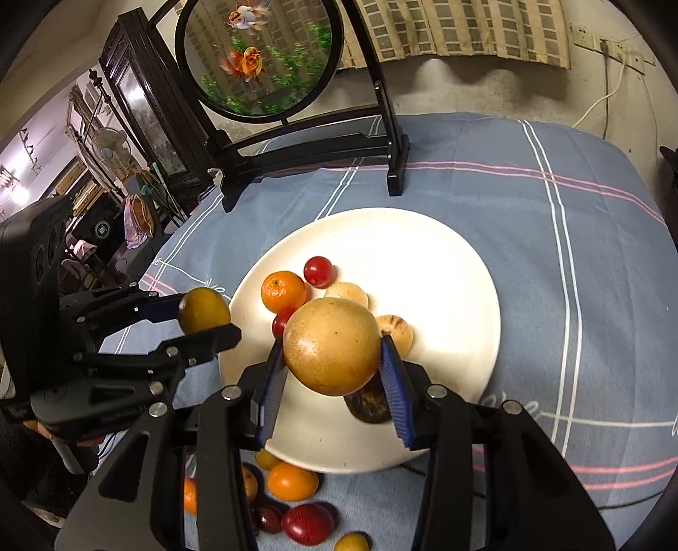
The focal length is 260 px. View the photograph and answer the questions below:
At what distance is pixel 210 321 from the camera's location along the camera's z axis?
149mm

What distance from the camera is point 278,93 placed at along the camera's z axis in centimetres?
32.8

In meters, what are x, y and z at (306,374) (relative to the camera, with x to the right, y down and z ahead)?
(-0.012, 0.041, 0.103)

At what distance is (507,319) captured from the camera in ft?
0.602

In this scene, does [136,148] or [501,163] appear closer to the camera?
[501,163]

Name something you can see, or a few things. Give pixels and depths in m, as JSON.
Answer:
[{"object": "tan round fruit", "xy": [332, 346], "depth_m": 0.102}]

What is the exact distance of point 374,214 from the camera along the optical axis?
0.276 m

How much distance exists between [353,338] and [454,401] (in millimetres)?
48

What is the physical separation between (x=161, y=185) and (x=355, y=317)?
6.879 ft

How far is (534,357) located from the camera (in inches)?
6.09

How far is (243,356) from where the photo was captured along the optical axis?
0.240 meters

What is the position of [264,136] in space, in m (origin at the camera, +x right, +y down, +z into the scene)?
(-0.126, -0.247, 0.400)

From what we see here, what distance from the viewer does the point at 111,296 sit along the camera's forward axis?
13.8 centimetres

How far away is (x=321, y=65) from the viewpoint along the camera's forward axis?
273 mm

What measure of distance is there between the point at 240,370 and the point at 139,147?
206.3 cm

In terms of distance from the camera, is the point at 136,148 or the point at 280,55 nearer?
the point at 280,55

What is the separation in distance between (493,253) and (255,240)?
0.313m

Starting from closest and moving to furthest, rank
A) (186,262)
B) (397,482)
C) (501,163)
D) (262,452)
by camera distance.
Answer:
(397,482), (262,452), (501,163), (186,262)
